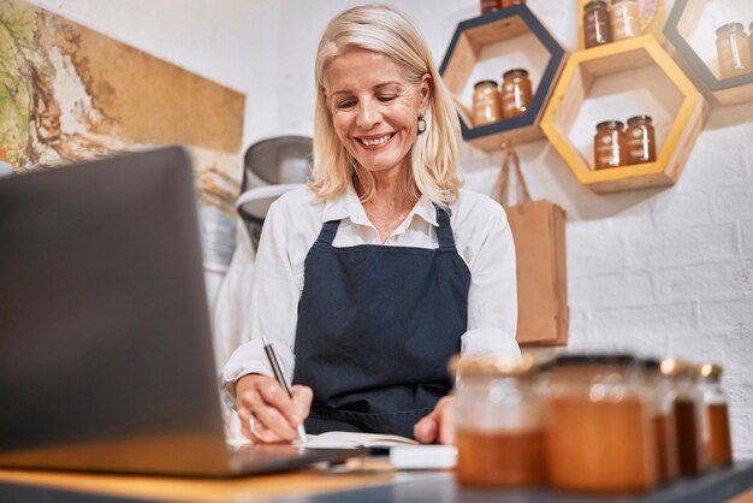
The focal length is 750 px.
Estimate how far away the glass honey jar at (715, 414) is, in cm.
84.2
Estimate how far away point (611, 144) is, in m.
2.32
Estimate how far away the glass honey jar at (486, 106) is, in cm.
257.4
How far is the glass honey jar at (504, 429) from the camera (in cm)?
59.5
